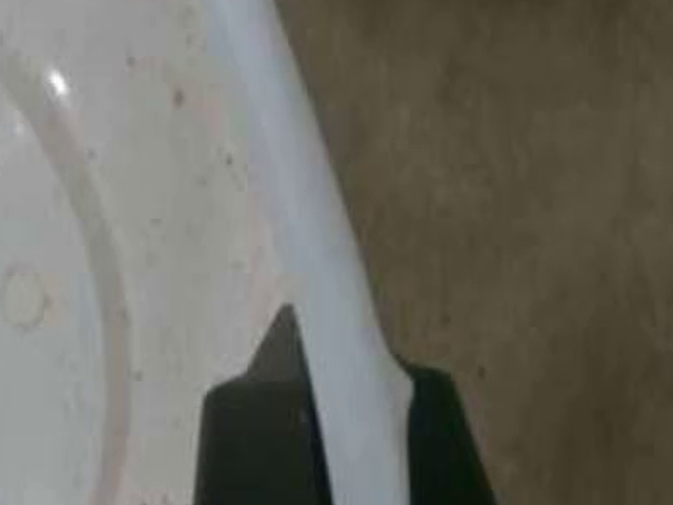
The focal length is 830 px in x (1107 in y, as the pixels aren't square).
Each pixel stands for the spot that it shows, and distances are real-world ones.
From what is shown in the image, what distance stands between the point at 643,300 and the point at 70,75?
0.601 m

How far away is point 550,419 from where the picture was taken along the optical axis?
2.267 feet

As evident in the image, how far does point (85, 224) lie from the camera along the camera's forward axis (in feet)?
0.516

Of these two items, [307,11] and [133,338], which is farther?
[307,11]

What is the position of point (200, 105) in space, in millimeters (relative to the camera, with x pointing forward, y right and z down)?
(151, -25, -20)

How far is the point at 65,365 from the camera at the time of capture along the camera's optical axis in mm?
161

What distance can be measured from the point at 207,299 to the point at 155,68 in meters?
0.034

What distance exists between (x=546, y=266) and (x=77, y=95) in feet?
1.930

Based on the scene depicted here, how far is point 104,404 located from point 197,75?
0.053 m

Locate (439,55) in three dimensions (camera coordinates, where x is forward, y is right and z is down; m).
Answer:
(0.727, 0.086, -0.127)

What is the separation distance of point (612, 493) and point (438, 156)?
24.9 centimetres

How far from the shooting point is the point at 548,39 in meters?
0.702

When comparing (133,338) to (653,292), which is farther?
(653,292)

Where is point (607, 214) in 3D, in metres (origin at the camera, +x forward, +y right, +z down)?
(0.688, 0.214, -0.023)

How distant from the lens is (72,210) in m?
0.157

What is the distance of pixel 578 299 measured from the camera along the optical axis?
69.1 cm

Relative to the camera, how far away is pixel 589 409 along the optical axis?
684mm

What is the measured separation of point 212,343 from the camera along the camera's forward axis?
0.156 meters

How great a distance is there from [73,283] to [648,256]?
597 millimetres

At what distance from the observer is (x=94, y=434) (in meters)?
0.162
